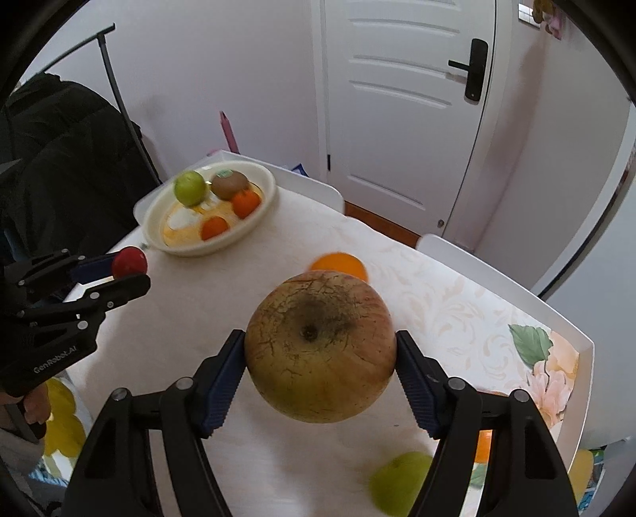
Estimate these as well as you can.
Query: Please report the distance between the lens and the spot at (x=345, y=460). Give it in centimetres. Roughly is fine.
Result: The camera is 15 centimetres from the spot at (x=345, y=460).
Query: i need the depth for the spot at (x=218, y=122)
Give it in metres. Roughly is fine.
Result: I'd estimate 0.74 metres.
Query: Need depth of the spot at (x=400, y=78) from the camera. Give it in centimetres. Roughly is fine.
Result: The camera is 74 centimetres from the spot at (x=400, y=78).
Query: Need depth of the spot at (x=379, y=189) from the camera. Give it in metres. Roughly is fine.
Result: The spot at (x=379, y=189) sits about 1.26 metres away.
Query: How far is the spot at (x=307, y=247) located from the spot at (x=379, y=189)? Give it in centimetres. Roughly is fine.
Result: Around 113 centimetres, point to point.
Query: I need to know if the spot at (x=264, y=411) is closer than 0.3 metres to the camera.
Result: yes
